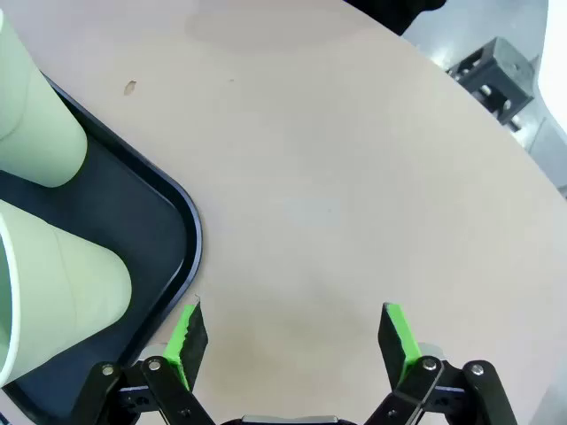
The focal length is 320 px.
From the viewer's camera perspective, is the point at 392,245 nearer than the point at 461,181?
Yes

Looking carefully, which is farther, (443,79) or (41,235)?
(443,79)

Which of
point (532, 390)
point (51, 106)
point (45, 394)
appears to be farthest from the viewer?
point (532, 390)

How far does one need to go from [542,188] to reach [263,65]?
356 mm

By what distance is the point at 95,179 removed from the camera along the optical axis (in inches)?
9.52

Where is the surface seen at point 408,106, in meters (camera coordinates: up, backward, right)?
(0.116, -0.292, 0.125)

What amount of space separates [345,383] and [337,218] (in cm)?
14.0

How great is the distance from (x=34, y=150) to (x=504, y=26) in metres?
2.496

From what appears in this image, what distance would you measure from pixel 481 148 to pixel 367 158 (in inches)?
5.66

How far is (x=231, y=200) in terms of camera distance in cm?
25.5

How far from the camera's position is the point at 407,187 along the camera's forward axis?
10.87 inches

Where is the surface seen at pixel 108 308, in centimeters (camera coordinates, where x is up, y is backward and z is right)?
(-5.6, -18.2, -11.4)

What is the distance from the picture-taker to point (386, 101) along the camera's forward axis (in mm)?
289

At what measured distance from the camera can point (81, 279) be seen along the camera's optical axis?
14.2 centimetres

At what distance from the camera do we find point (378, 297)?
25.7cm

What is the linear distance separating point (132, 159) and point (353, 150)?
19.0 cm

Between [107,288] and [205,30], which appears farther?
[205,30]

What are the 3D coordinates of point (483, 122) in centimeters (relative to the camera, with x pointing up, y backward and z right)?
(11.3, -30.4, 22.6)

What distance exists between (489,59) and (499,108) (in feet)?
0.810

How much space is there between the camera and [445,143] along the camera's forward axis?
0.290 metres

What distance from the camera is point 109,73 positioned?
0.851 feet

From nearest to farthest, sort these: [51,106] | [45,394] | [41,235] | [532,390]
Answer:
[41,235] → [51,106] → [45,394] → [532,390]

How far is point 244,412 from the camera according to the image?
22.6cm
